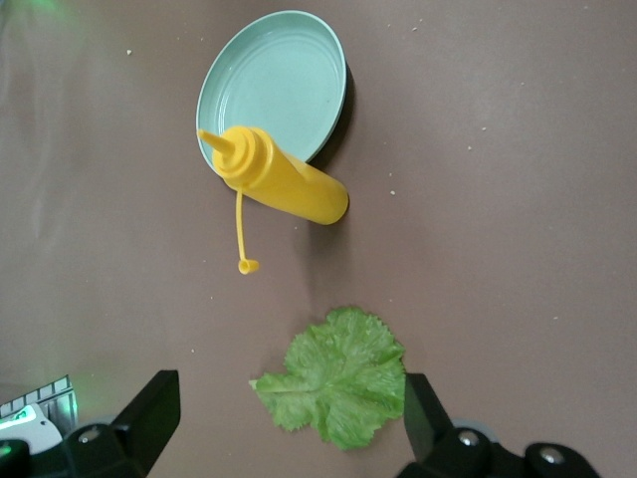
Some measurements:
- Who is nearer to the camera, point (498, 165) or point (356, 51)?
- Point (498, 165)
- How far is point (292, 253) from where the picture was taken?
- 40.8 centimeters
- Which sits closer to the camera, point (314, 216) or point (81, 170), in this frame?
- Point (314, 216)
